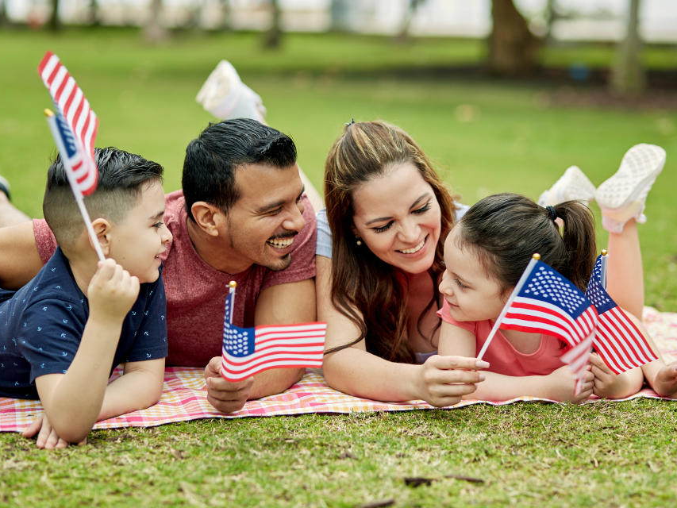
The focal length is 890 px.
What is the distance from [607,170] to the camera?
32.7 ft

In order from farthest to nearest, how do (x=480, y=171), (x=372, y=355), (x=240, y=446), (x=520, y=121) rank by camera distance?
(x=520, y=121), (x=480, y=171), (x=372, y=355), (x=240, y=446)

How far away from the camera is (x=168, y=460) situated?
299 centimetres

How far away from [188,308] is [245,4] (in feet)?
149

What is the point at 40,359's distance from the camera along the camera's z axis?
315 centimetres

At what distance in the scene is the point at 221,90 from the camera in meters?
5.20

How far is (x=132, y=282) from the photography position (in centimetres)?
296

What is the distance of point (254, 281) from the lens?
401cm

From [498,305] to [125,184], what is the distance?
5.03ft

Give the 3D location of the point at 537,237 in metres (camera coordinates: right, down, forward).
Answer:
(0.80, -0.07, 3.60)

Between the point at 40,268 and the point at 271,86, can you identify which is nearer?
the point at 40,268

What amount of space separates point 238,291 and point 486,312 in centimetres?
112

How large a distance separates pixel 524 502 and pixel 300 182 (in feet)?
5.34

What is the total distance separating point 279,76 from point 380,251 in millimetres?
16190

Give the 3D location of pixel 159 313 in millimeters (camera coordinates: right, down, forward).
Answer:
(-725, 239, 3605)

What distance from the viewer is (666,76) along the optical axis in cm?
1936

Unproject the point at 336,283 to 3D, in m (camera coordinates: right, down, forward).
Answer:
(-0.01, 0.13, 3.92)

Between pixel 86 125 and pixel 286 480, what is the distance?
1.45 meters

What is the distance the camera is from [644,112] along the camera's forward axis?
14714mm

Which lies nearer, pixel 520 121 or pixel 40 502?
pixel 40 502

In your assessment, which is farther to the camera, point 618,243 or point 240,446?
point 618,243

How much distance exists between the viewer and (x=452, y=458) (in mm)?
3036

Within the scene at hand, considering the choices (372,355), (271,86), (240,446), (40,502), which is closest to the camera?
(40,502)
